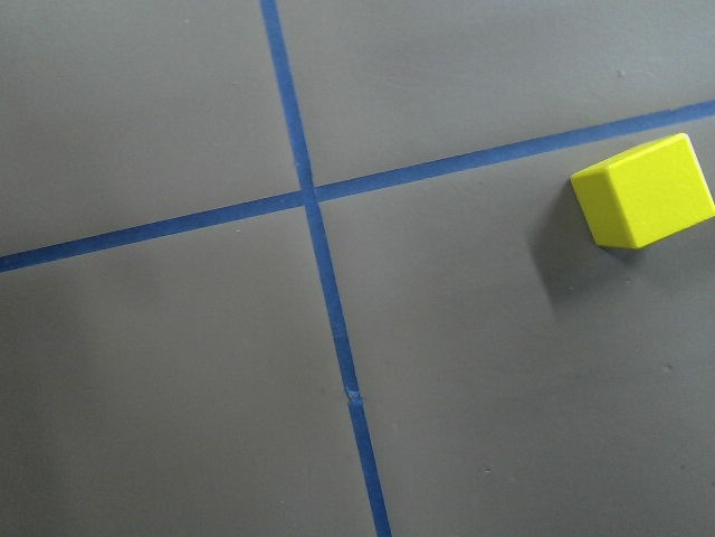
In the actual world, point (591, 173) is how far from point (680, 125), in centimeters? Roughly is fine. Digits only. 8
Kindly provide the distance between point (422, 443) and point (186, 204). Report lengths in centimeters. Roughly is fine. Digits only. 22
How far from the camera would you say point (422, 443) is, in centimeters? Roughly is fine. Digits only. 34
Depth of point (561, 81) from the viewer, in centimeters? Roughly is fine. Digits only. 32
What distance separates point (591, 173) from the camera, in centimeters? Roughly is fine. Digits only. 30
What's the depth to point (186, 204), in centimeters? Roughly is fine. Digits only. 33
